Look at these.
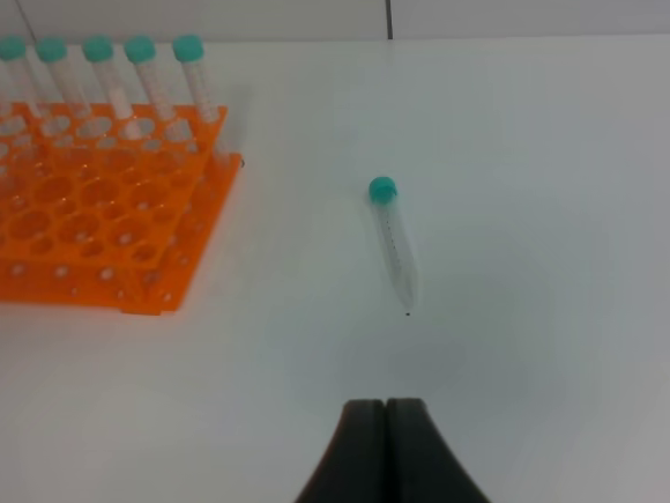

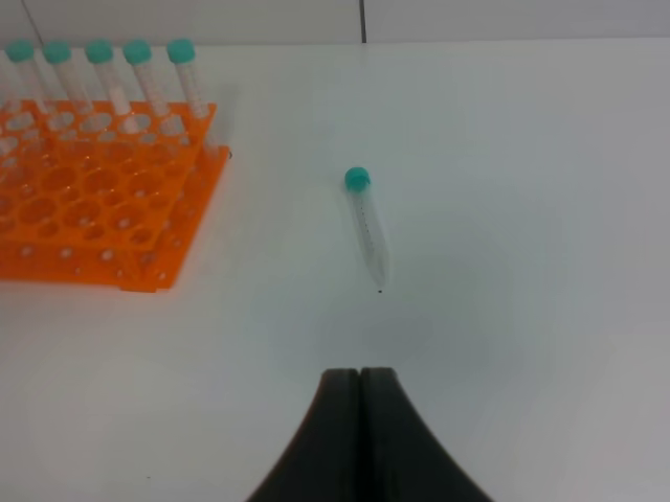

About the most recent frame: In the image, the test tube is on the left.
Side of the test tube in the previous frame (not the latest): left.
